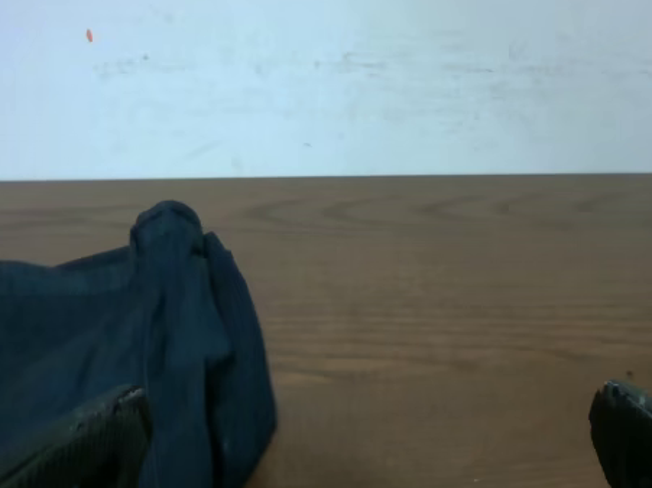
Prompt: How far off are the gripper fingertips from the navy cloth at 33,335? Reply in plain English.
Response: Right now, the navy cloth at 33,335 is 305 millimetres from the gripper tips.

